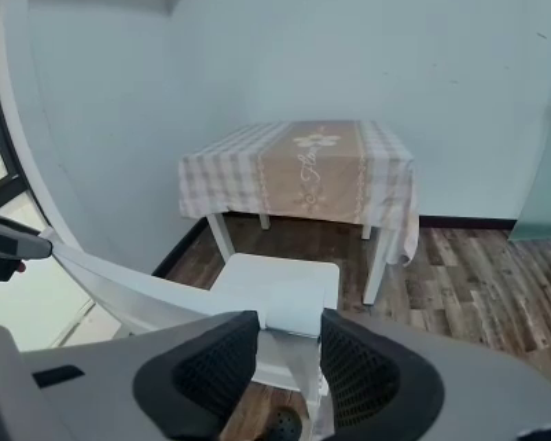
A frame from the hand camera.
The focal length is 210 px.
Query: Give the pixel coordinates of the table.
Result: x=301, y=169
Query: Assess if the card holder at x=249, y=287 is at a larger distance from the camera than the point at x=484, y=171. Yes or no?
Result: I'd need a view that shows the card holder, and this one doesn't.
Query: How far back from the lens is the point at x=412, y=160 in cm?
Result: 47.7 centimeters
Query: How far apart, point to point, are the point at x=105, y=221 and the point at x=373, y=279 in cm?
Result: 125.1 centimeters
